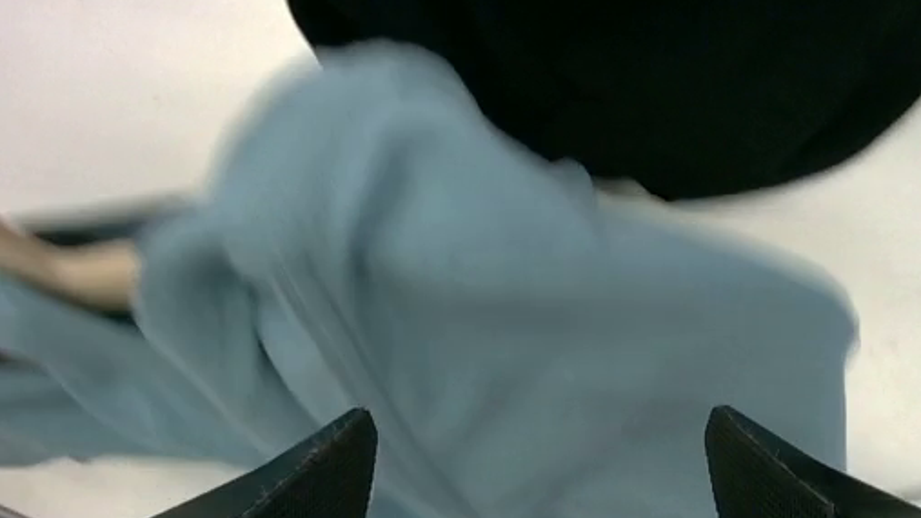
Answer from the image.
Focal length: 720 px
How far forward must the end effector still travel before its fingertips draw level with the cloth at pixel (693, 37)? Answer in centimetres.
The axial distance from the jaws to the cloth at pixel (693, 37) is 30.0 cm.
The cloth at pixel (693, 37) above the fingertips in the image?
Yes.
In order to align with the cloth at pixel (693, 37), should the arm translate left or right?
To bring the tool in line with the cloth at pixel (693, 37), nudge it right.
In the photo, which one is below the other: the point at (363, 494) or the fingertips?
The point at (363, 494) appears below the fingertips in the photo.
